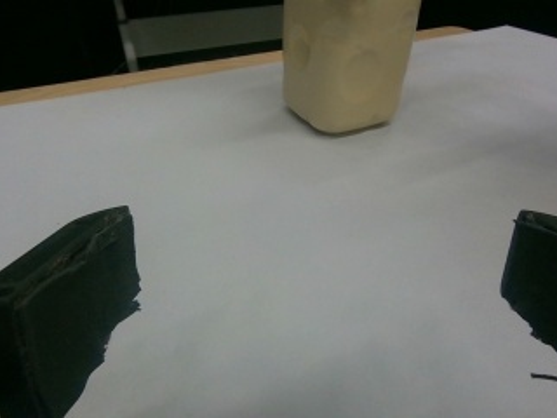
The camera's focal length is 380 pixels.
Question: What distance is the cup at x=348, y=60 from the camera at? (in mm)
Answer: About 266 millimetres

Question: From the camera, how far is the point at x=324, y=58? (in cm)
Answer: About 26.9 centimetres

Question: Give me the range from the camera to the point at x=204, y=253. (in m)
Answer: About 0.208 metres

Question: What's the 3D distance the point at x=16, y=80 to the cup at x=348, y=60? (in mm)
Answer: About 1736 millimetres

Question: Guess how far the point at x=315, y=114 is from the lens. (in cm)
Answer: About 29.9 centimetres

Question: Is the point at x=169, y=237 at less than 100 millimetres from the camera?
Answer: No

